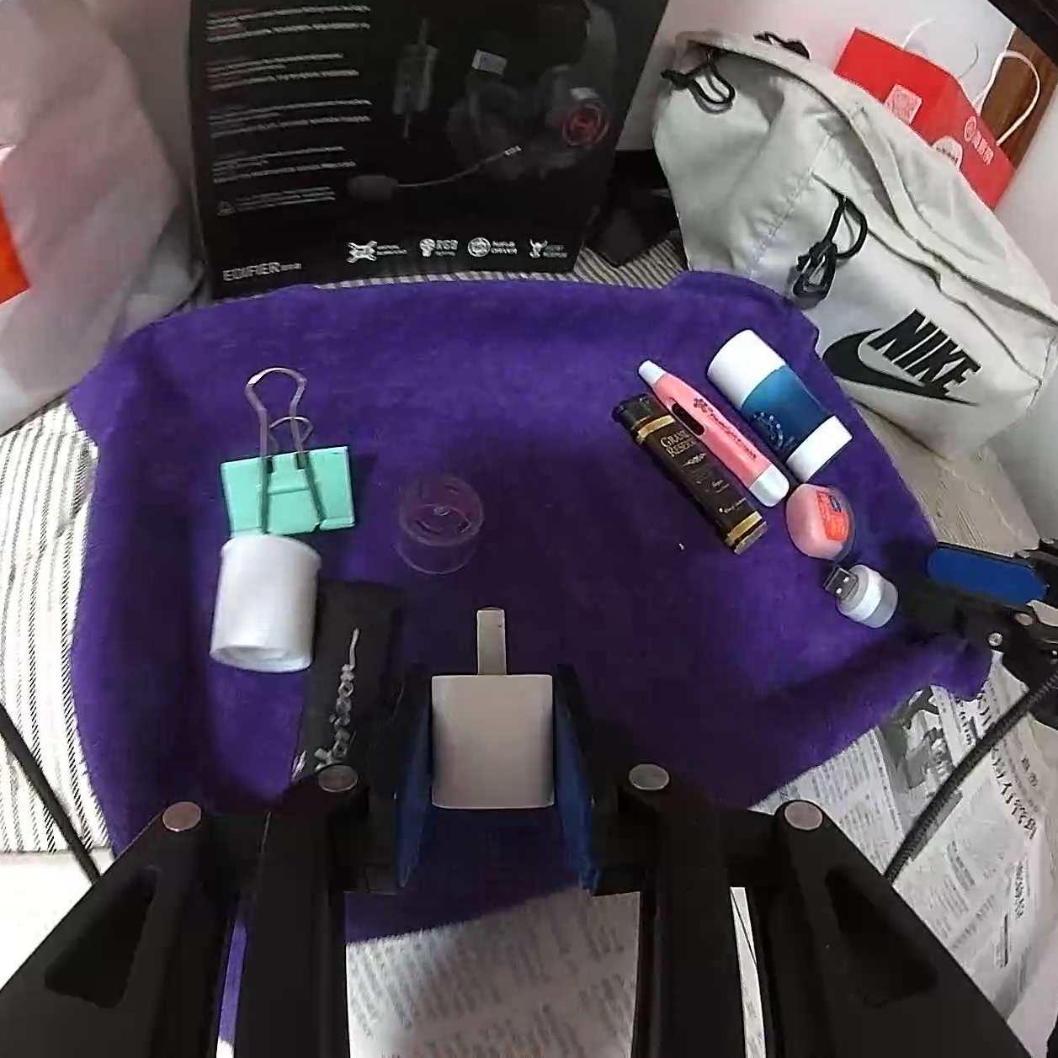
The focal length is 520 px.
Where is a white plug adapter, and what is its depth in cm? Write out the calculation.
Location: (492, 739)
Edges: (431, 709), (553, 708)
Apparent size = sqrt((553 - 431)^2 + (709 - 708)^2) = 122 px
Physical size: about 2.5 cm
Distance = focal length * physical size / apparent size = 520 * 2.5 / 122 = 10.7 cm
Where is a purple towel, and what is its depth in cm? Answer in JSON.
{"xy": [499, 401], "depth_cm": 20.7}
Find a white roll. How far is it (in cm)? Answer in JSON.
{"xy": [265, 604], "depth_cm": 12.4}
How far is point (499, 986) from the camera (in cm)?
11.1
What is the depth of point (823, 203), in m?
0.184
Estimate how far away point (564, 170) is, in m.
0.214
